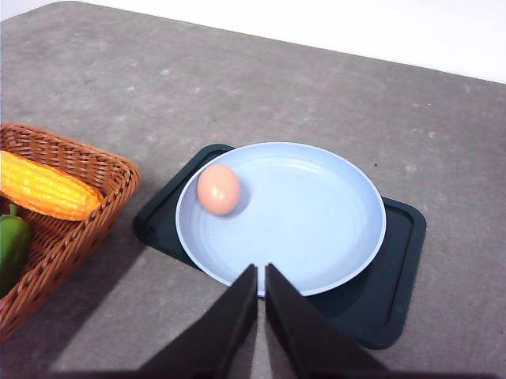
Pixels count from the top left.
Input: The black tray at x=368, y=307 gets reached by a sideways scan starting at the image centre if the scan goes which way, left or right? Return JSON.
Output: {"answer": "right"}
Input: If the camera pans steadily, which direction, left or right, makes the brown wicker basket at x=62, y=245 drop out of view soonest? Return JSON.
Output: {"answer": "right"}
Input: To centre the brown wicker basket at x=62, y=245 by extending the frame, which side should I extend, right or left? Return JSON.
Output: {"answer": "left"}
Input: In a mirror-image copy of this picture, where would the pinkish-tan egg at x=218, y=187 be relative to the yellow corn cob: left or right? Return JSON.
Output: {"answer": "left"}
